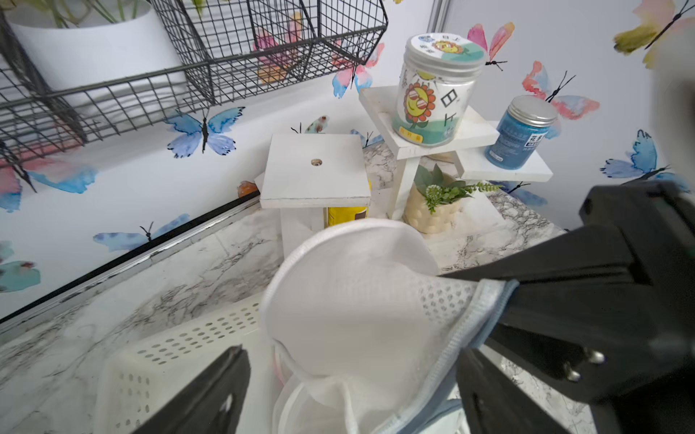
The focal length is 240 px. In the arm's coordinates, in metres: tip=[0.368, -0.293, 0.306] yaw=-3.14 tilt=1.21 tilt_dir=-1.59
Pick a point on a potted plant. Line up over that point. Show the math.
Potted plant: at (432, 210)
Spot straight below the gripper: (335, 426)
Gap right in the picture ≈ 0.157 m
Gap up in the picture ≈ 0.277 m
Picture right, in the arm's axes = (cos(yaw), sin(yaw)) = (cos(-3.14), sin(-3.14)) = (-1.000, -0.002)
Picture up, in the arm's axes = (-sin(yaw), cos(yaw)) = (0.002, -1.000)
Move = gap right × picture right + gap up × picture up = 0.157 × (-1.000, -0.002) + 0.277 × (0.002, -1.000) = (-0.156, -0.277) m
New position = tip + move = (0.368, -0.293) + (-0.156, -0.277) = (0.212, -0.570) m
Length of the move = √((-0.156)² + (-0.277)²) = 0.318 m
Already lined up (within 0.02 m)? 0.318 ≥ 0.02, so no
